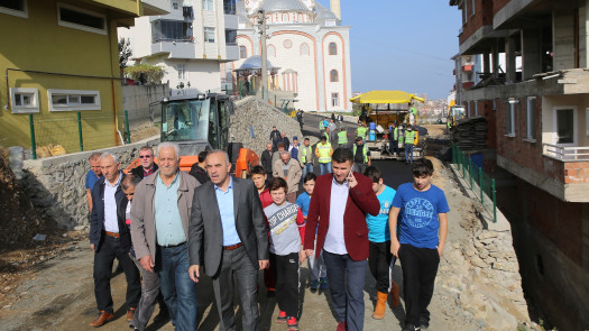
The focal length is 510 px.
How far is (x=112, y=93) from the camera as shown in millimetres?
16721

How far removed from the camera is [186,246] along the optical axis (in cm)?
500

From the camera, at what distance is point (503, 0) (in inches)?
628

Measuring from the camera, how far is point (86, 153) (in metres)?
12.3

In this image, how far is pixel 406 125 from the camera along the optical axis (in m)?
22.5

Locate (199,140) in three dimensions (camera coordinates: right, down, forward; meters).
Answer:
(-2.33, -0.60, 12.31)

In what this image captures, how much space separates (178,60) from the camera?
1513 inches

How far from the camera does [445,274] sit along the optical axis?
877 centimetres

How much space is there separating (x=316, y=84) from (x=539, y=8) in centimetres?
5380

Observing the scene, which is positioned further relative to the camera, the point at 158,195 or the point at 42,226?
the point at 42,226

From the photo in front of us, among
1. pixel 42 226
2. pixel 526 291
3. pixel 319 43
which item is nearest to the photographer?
pixel 42 226

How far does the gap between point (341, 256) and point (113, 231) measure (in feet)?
8.37

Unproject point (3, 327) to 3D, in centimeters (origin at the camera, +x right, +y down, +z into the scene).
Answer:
(-344, 191, 589)

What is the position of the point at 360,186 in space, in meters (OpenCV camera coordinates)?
(0.63, 0.20, 4.95)

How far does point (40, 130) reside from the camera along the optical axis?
1292cm

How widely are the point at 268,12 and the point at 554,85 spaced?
57.2 m

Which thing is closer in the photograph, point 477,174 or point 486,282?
point 486,282

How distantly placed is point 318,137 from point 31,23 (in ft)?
78.2

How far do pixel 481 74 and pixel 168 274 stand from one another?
22.2m

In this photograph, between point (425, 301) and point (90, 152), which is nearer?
point (425, 301)

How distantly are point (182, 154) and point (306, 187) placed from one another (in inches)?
227

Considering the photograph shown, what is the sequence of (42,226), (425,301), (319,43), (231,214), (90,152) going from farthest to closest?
(319,43)
(90,152)
(42,226)
(425,301)
(231,214)

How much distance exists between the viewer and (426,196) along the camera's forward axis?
216 inches
